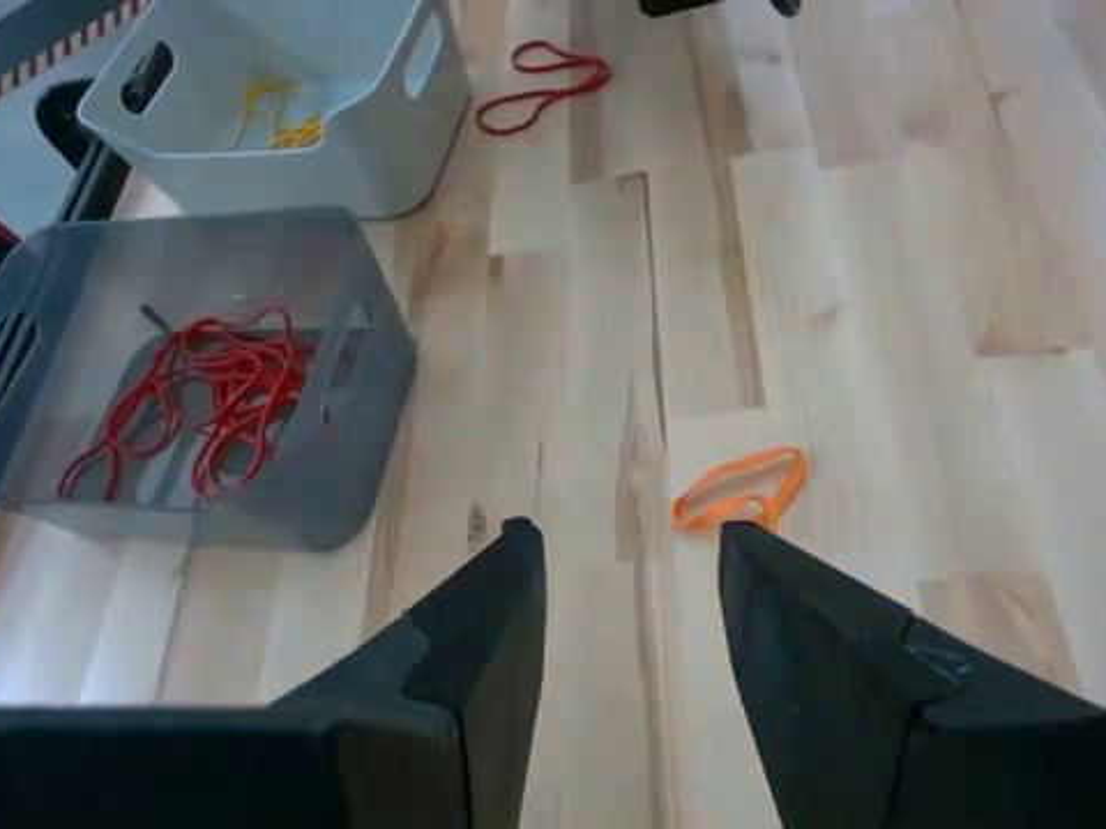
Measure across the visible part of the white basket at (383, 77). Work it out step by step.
Actual size ≈ 21.7 cm
Edge pixels: (79, 109), (464, 109)
Apparent size = 464 - 79 = 385 px
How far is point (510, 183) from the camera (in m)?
0.426
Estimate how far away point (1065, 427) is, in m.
0.287
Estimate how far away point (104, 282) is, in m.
0.389
